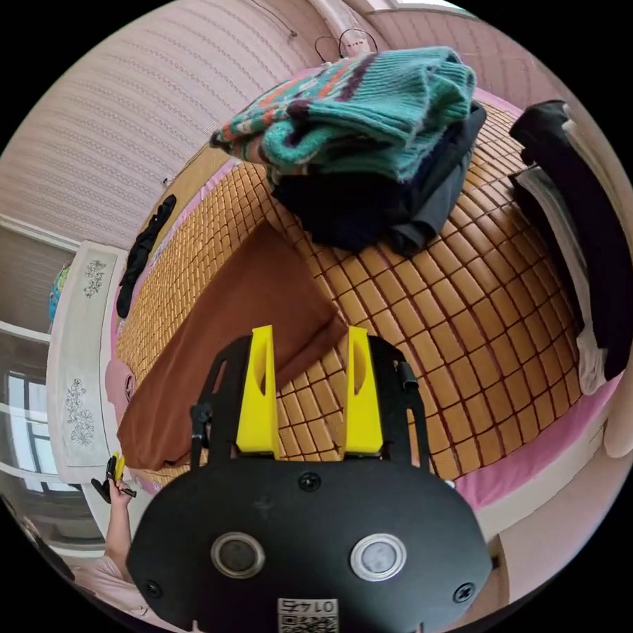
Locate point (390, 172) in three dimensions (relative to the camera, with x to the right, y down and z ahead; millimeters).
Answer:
(61, -117, 129)

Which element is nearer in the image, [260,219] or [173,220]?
[260,219]

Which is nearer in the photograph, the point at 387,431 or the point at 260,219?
the point at 387,431

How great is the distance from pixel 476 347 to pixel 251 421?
0.187m

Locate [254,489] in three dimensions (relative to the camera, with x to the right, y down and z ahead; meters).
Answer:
(-0.016, 0.046, 0.038)

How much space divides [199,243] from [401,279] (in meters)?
0.467

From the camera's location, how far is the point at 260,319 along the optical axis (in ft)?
0.823

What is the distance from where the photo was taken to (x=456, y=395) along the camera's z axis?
0.462ft

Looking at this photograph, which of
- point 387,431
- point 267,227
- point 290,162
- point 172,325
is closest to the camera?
point 387,431

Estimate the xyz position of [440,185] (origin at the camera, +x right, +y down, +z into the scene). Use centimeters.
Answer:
(13.7, -14.5, 16.4)

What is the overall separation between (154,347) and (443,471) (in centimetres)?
68.3

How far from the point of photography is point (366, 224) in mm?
184

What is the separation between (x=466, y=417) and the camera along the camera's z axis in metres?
0.131

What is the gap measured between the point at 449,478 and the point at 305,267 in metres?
0.286

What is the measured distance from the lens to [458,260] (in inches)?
6.43

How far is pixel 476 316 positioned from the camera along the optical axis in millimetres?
146

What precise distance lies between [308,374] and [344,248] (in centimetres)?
15.0

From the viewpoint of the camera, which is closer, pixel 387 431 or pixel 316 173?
pixel 387 431

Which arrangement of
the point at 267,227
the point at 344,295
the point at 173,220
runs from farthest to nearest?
1. the point at 173,220
2. the point at 267,227
3. the point at 344,295

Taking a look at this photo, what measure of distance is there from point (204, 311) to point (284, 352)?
0.179 m

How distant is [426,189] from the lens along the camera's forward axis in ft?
0.522

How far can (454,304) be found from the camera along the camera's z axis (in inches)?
6.27

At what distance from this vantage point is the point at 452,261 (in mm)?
166
